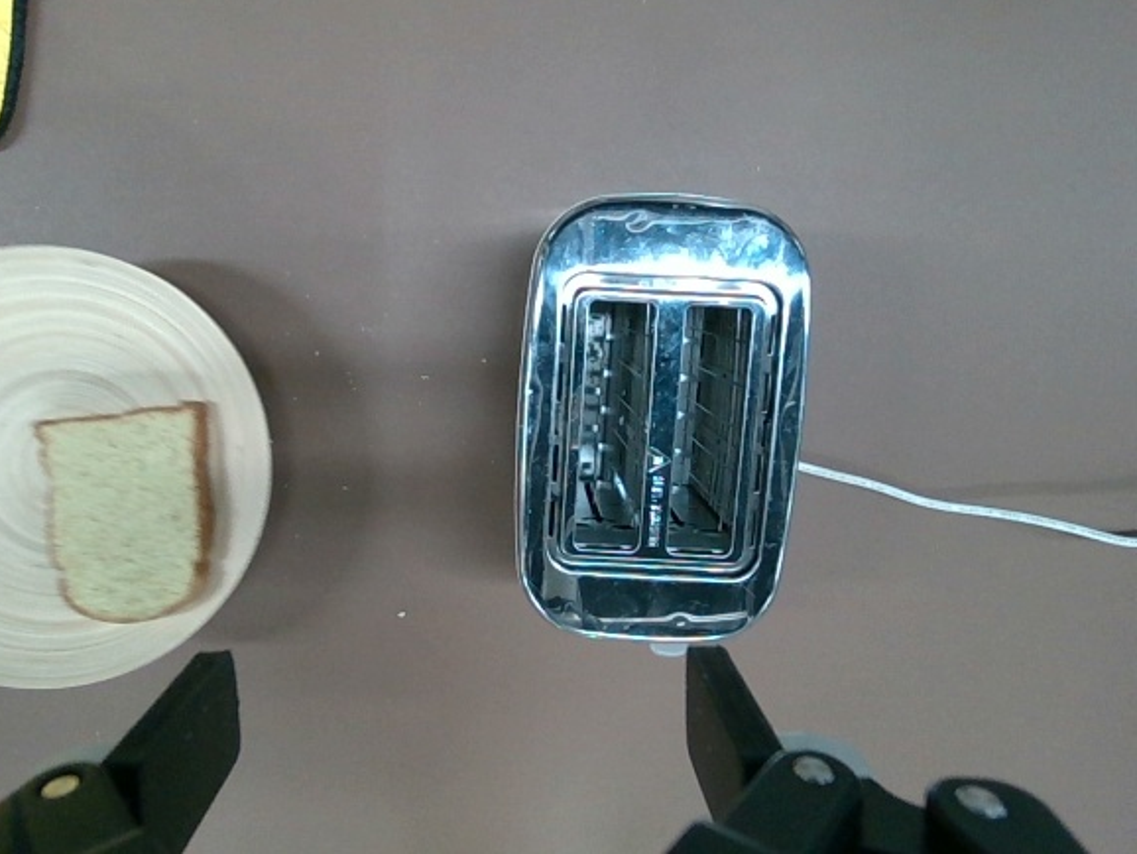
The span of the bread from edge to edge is 12.7 centimeters.
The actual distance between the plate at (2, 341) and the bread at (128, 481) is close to 14.4 centimeters.
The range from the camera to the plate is 57.4 centimeters.
